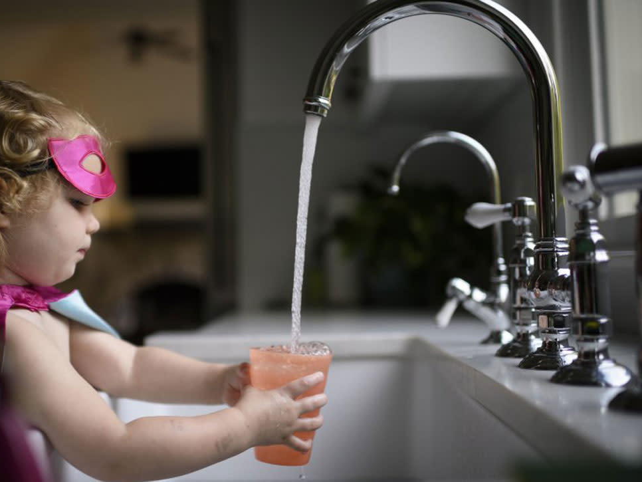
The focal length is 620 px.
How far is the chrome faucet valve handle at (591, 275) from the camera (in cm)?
56.6
